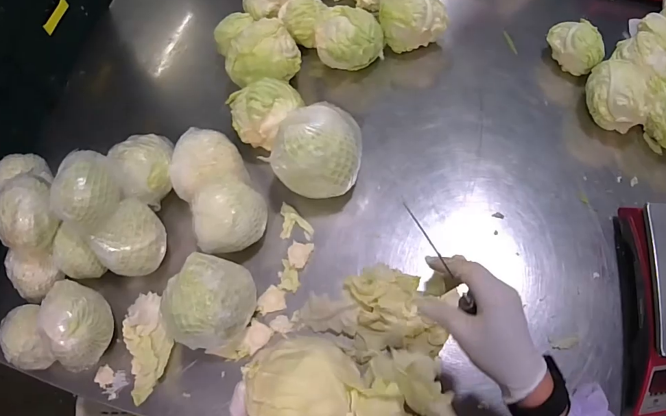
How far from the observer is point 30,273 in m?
0.60

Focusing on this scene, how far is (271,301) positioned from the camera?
0.62 metres

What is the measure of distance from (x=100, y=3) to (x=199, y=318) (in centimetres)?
107.9

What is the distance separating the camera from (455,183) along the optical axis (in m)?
0.66

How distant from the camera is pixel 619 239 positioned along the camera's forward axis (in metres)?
0.56

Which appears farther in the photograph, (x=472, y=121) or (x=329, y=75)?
(x=329, y=75)

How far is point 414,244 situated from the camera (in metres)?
0.62

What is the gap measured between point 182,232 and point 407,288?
400 millimetres

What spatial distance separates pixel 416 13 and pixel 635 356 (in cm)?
66.9

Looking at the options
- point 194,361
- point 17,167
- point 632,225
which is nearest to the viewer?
point 632,225

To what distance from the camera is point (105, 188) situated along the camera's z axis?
0.56 metres

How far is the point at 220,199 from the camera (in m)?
0.60

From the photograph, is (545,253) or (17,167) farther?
(17,167)

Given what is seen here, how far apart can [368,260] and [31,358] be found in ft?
1.97

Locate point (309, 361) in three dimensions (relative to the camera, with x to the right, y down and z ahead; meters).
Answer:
(-0.018, 0.122, 0.320)

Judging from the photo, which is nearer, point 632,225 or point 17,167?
point 632,225

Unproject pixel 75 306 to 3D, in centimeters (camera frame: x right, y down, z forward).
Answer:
(-38.9, 15.2, 54.3)

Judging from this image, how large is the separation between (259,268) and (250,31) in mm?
410

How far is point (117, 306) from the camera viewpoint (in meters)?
0.69

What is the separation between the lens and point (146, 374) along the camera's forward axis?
0.57m

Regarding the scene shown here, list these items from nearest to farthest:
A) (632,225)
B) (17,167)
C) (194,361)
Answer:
(632,225)
(194,361)
(17,167)

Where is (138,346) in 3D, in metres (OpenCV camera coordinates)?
(-0.314, 0.225, 0.605)

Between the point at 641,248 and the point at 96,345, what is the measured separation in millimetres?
834
